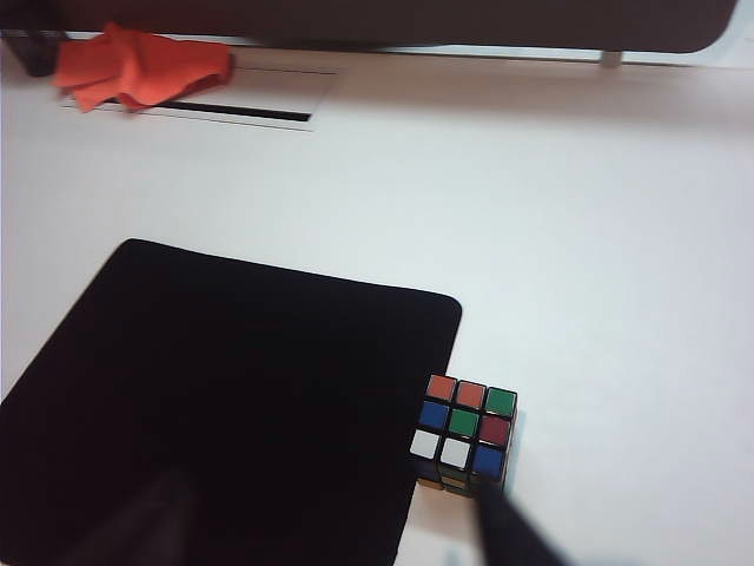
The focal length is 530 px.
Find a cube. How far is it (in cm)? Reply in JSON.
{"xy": [467, 418], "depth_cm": 33.4}
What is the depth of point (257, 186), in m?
0.582
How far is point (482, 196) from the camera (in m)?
0.520
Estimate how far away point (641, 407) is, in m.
0.378
